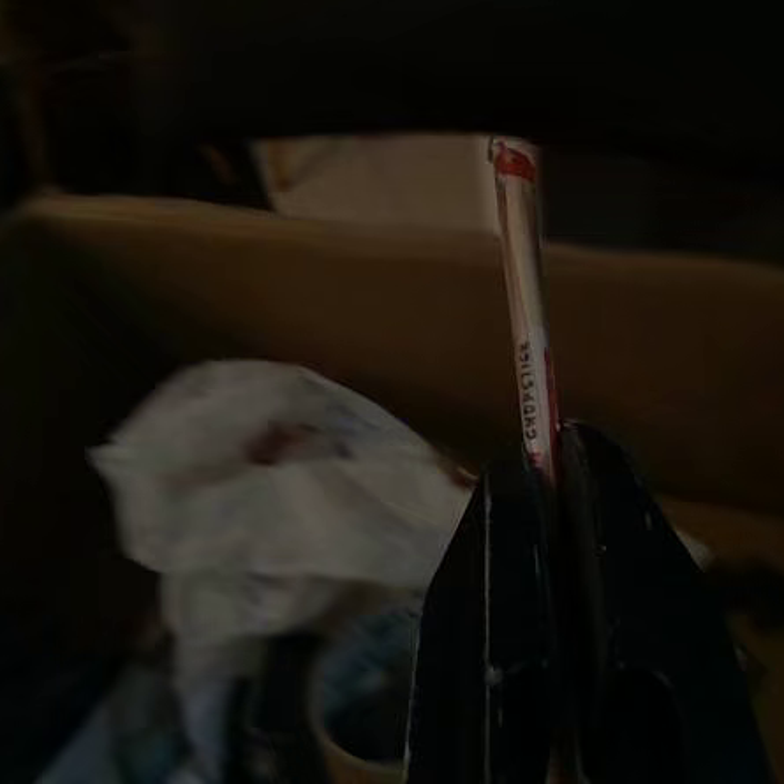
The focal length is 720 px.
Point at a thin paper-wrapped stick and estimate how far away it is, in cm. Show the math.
Position in the image: (525, 310)
Edge pixels: (512, 140), (540, 472)
Span in the image = √((540 − 512)² + (472 − 140)²) = 333 px
True span ≈ 4.7 cm
Depth = focal length × true span ÷ span in the image = 720 × 4.7 ÷ 333 = 10.2 cm
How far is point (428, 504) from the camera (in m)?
0.322
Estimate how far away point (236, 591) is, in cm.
30.6
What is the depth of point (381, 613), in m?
0.290
